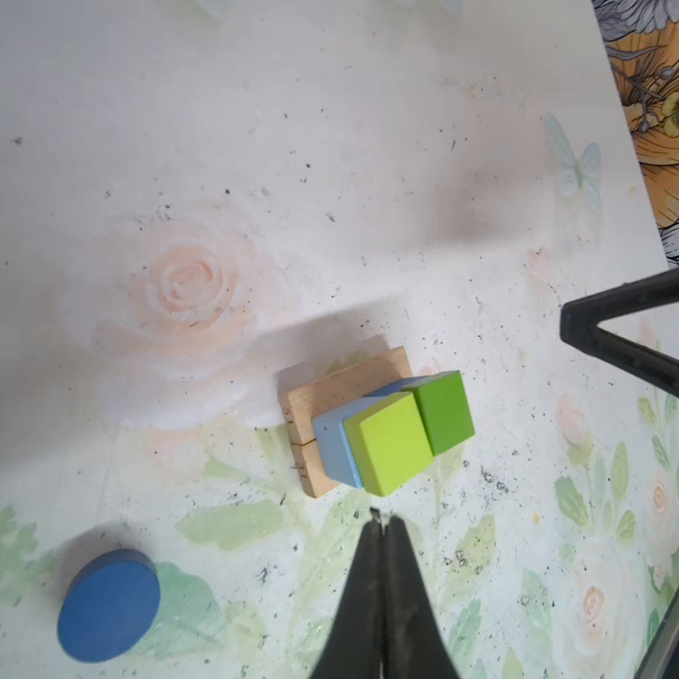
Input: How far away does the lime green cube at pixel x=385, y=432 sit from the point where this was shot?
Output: Approx. 155mm
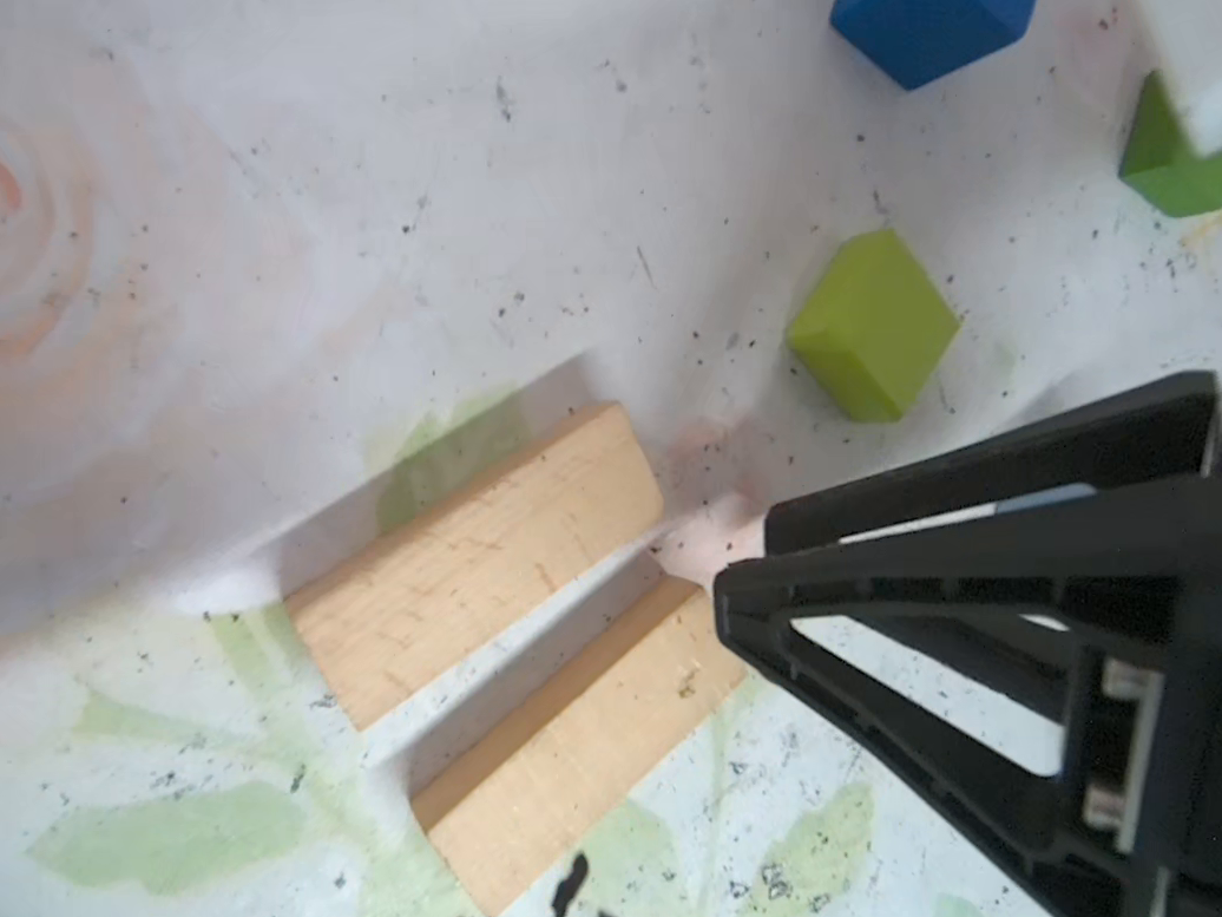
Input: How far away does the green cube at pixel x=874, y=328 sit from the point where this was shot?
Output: Approx. 181mm
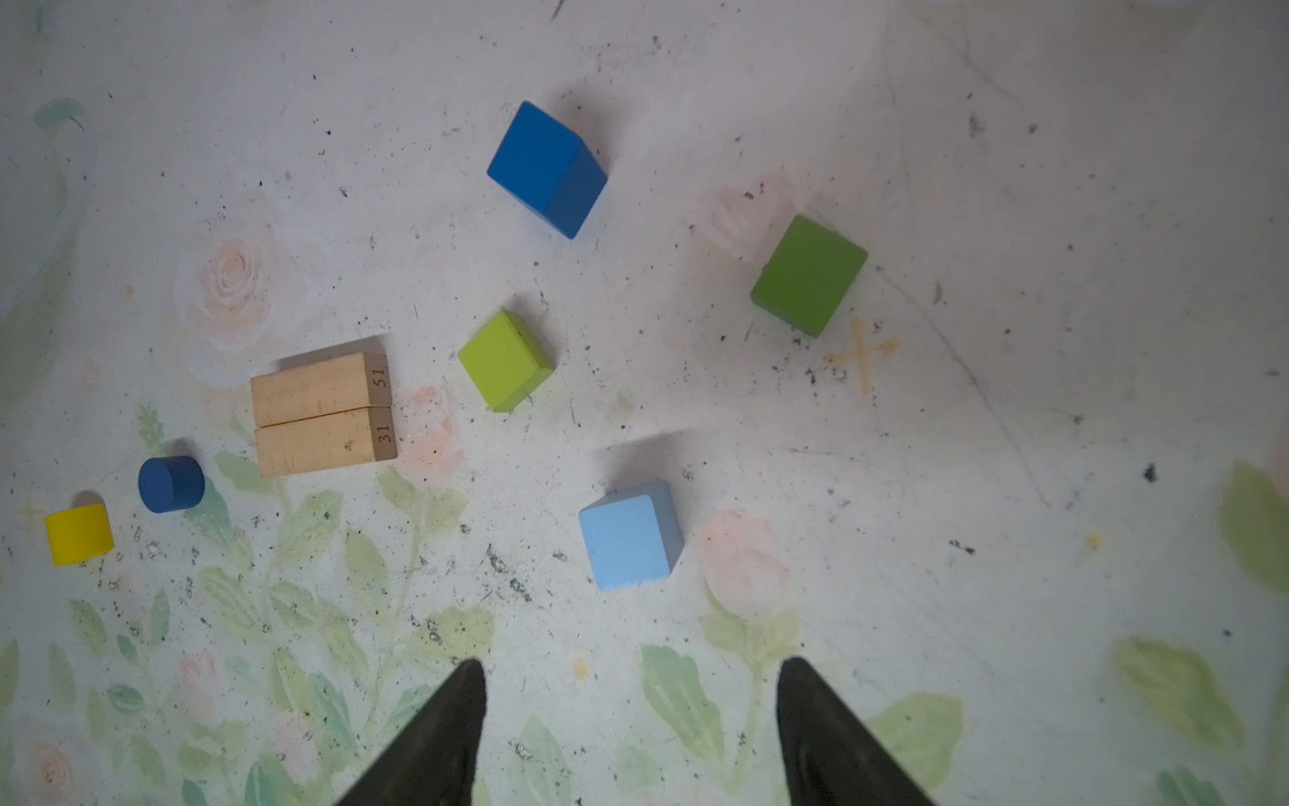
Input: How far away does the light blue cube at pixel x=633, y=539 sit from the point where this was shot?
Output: Approx. 166mm
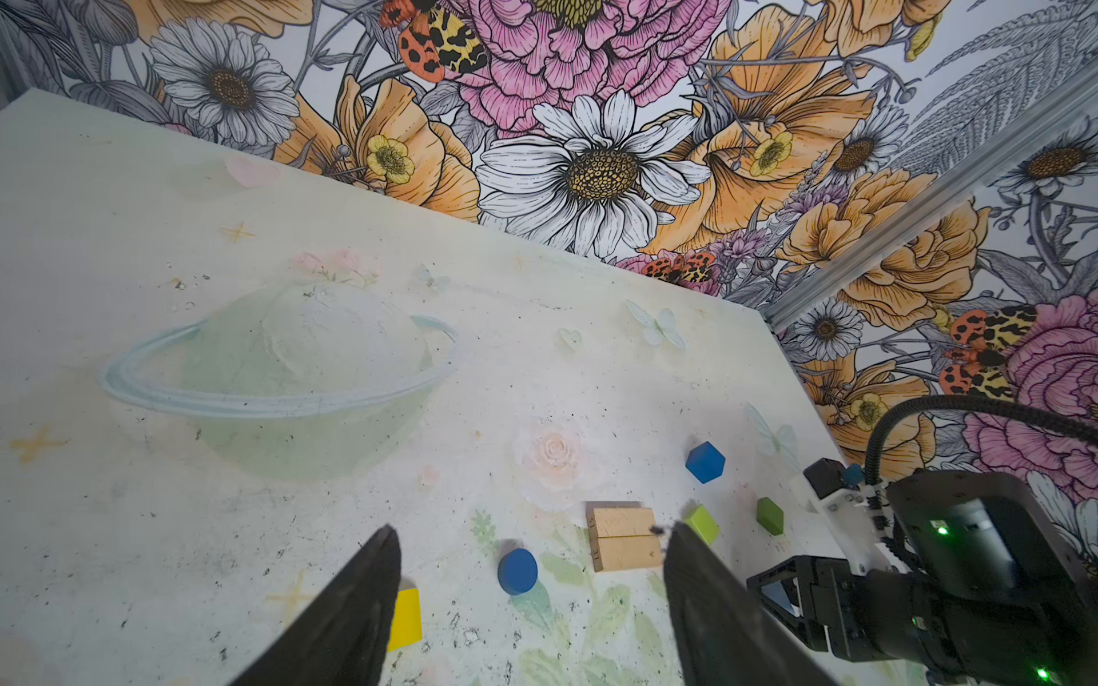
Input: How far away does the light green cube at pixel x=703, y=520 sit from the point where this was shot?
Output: Approx. 428mm
